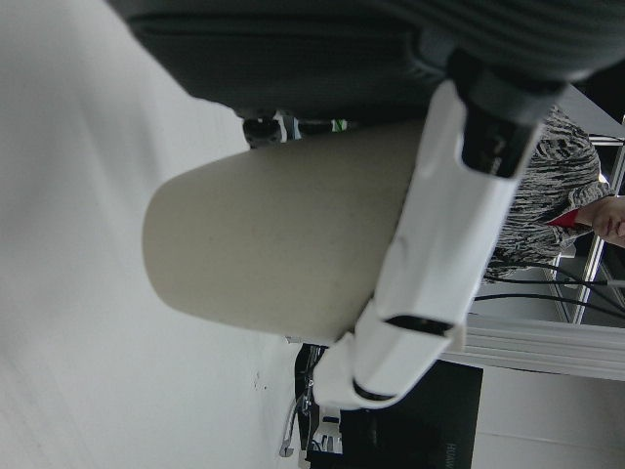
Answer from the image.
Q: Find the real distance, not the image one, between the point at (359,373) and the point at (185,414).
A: 33.4 centimetres
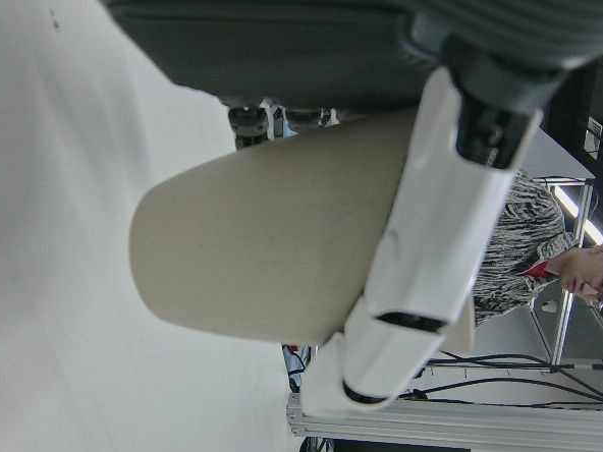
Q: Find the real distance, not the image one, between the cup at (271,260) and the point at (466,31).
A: 6.9 centimetres
